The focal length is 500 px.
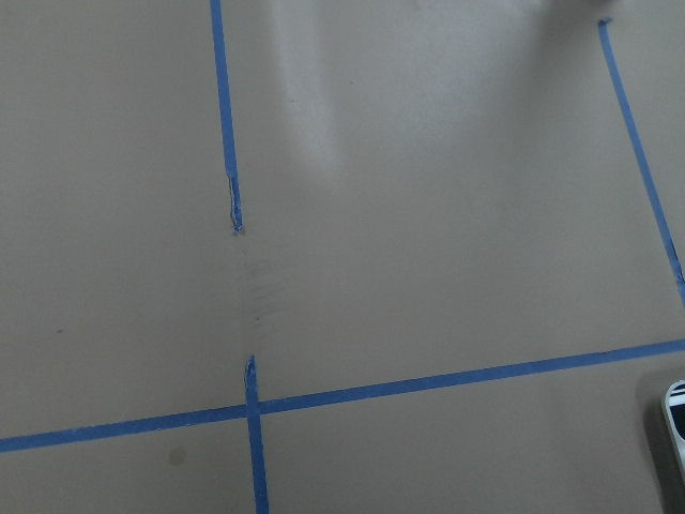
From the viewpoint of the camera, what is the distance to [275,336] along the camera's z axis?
41.1 centimetres

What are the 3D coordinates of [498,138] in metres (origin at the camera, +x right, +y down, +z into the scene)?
(0.150, -0.117, 0.482)

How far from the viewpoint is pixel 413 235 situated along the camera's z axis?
1.467 ft

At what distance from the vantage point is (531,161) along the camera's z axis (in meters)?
0.48

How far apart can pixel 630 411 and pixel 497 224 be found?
197mm

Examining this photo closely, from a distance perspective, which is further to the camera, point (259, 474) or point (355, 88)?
point (355, 88)

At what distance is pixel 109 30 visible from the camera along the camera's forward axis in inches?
18.38

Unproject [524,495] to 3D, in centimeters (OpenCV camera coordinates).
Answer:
(14.6, 18.9, 39.9)

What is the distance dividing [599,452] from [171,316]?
1.221ft

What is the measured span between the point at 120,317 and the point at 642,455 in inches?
17.64

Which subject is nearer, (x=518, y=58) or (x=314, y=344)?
(x=314, y=344)

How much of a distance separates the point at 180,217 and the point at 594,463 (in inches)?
15.92

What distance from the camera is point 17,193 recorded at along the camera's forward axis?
0.42 meters

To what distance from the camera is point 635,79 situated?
0.52 m

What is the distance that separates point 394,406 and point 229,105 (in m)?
0.30

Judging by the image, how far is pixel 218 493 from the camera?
14.81 inches

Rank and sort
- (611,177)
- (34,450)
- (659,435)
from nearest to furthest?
1. (34,450)
2. (659,435)
3. (611,177)

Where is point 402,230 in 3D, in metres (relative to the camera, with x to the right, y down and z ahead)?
(0.054, -0.026, 0.447)

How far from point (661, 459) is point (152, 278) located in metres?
0.45

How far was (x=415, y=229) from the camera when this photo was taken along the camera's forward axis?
449 mm

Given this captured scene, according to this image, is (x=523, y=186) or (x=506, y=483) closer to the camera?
(x=506, y=483)

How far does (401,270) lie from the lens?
43.7 cm

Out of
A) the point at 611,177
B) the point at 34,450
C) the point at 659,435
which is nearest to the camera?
the point at 34,450
